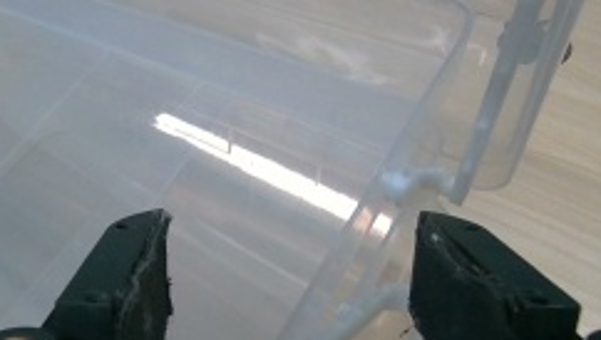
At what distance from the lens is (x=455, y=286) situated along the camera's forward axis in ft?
0.29

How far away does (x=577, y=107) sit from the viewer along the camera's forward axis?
0.39 metres

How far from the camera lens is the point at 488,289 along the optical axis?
0.260 feet

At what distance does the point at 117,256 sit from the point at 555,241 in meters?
0.31

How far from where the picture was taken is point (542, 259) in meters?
0.33

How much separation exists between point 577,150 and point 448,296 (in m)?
0.32

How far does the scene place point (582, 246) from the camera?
1.084 ft

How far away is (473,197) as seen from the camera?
1.162ft

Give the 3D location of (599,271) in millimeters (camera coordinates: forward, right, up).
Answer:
(321, 169, -59)

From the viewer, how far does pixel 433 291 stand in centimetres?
9.5

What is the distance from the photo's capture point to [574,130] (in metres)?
0.38

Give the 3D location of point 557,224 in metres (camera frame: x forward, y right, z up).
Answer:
(0.340, 0.154, -0.034)

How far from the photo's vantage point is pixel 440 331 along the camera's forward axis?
9.2 cm

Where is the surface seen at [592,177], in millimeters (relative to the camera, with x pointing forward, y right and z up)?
(359, 182, -6)

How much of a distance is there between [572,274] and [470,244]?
26.5 centimetres
